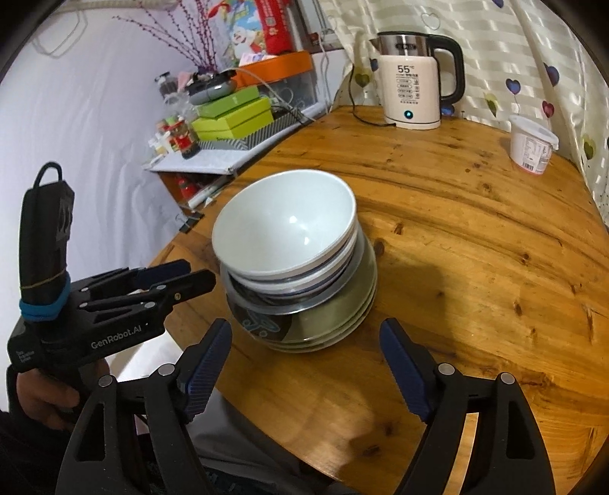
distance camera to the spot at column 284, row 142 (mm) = 513
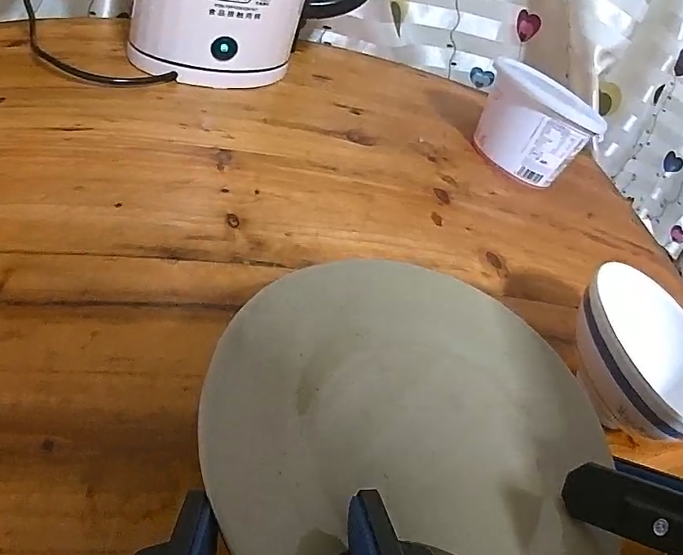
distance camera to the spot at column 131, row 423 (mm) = 170
